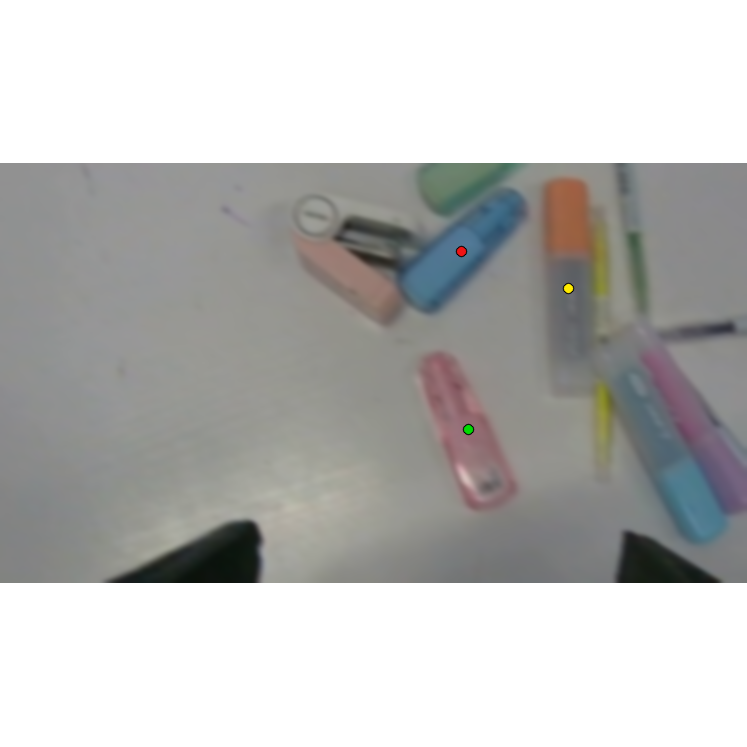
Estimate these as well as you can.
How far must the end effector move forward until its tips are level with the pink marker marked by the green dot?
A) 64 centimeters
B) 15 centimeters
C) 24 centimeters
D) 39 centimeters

B

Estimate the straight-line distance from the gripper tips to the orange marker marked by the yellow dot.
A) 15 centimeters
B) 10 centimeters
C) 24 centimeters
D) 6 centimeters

C

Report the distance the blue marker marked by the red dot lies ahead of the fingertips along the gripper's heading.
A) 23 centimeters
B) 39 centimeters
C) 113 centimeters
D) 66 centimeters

A

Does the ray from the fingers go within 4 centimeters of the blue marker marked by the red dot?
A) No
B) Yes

A

